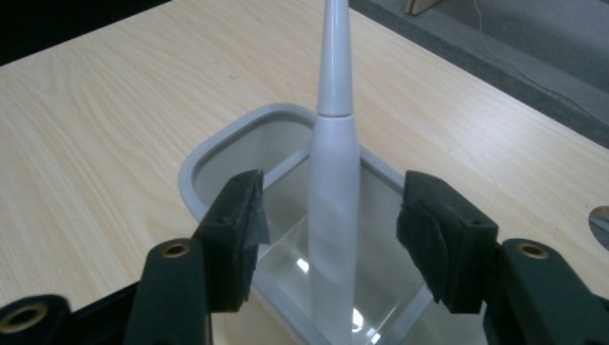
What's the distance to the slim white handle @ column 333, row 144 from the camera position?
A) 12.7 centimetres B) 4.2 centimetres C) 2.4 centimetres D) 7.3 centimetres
A) 12.7 centimetres
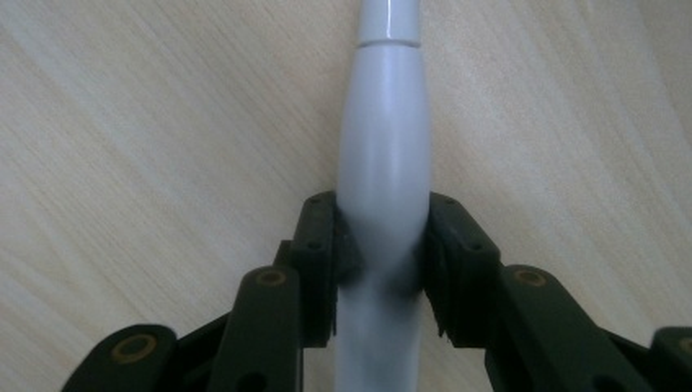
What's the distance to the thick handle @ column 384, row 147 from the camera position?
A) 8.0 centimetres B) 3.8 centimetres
A) 8.0 centimetres
